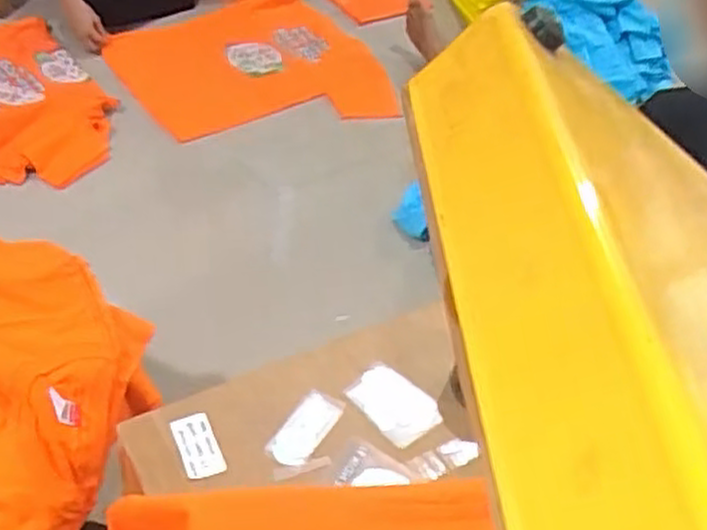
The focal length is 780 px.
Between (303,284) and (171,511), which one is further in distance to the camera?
(303,284)

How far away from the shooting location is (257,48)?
6.633ft

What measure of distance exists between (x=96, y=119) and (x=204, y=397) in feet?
3.580

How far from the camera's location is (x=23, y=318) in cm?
86.0

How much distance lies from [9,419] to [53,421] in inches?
1.77

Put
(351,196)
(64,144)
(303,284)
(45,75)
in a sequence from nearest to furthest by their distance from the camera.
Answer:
(64,144) < (45,75) < (351,196) < (303,284)

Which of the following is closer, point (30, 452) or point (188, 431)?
point (188, 431)

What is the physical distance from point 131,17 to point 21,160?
29.40 inches

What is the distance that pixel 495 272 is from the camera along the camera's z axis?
23.0cm

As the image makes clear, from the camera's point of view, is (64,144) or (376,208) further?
(376,208)

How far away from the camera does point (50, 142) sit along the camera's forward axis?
1.577m

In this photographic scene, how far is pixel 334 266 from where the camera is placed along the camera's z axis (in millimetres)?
2171

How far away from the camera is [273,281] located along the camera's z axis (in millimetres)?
2298

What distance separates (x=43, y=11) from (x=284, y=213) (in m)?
0.791

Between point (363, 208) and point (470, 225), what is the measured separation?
1.750m

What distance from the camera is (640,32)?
7.589ft

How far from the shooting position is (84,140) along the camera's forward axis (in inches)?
64.09

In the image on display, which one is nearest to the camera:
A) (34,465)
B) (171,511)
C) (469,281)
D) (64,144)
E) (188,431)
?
(469,281)

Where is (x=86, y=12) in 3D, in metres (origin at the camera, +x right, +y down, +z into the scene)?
(-0.637, -0.604, 1.827)

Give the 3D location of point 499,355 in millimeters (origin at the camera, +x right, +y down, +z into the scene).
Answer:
(45, 28, 243)

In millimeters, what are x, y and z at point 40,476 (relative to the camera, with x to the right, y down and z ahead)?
(-320, 217, 780)

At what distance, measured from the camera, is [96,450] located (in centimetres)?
84.6

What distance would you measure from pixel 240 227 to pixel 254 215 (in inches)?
2.97
